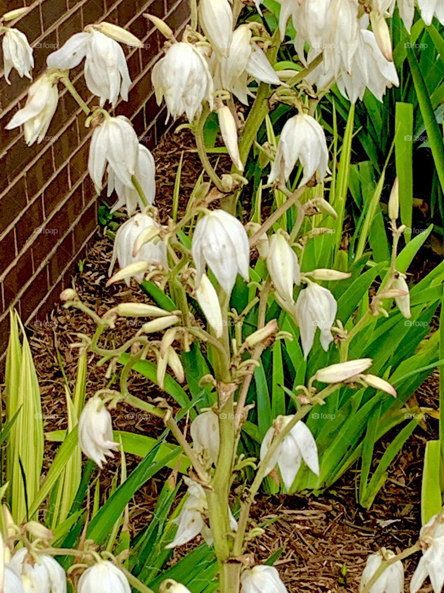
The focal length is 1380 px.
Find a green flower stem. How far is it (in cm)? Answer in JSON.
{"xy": [264, 464], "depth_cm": 95.1}
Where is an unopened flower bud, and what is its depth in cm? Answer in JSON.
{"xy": [342, 370], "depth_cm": 89.5}
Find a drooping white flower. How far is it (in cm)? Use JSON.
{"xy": [221, 248], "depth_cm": 84.3}
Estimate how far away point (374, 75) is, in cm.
90.2
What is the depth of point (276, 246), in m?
0.919
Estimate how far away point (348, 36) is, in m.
0.835
